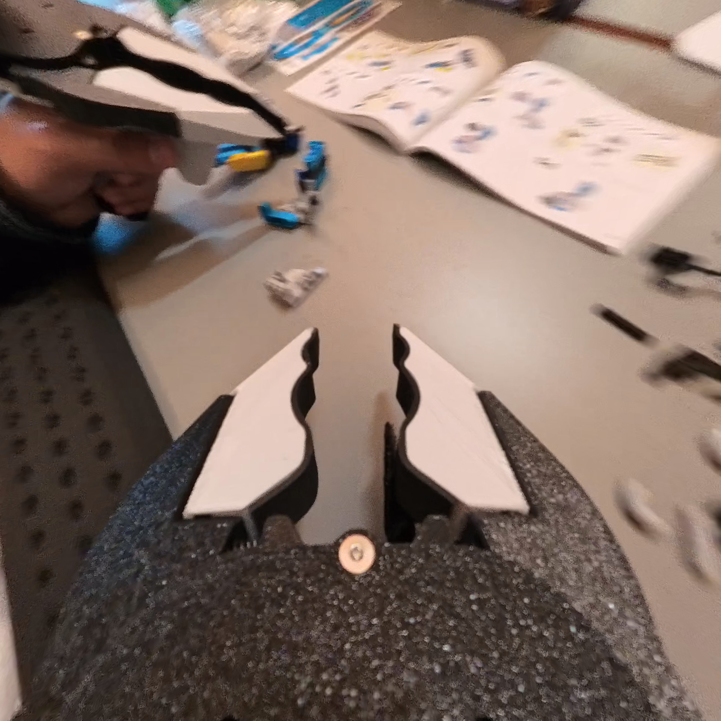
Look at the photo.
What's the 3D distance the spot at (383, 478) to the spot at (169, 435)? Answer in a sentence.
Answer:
The distance is about 13.7 cm.
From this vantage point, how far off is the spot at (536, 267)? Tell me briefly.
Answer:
Approximately 20.0 cm.
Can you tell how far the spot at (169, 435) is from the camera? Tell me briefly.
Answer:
19.0 cm or so.
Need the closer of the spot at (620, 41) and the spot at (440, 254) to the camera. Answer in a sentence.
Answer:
The spot at (440, 254) is in front.
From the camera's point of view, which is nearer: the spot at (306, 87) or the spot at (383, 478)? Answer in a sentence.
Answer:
It looks like the spot at (383, 478) is nearer.
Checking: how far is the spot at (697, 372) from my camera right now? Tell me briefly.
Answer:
Maybe 15.4 cm.
